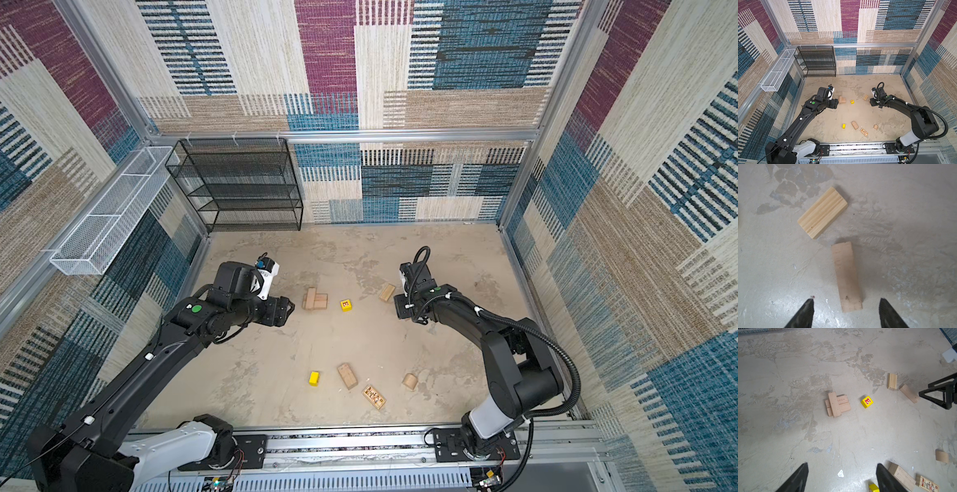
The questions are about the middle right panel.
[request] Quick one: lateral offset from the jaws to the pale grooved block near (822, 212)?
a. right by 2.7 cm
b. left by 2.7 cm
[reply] b
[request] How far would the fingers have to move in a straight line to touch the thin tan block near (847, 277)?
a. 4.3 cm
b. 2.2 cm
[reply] a
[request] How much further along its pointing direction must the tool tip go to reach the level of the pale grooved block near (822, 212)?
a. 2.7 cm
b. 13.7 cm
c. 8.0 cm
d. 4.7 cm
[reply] c
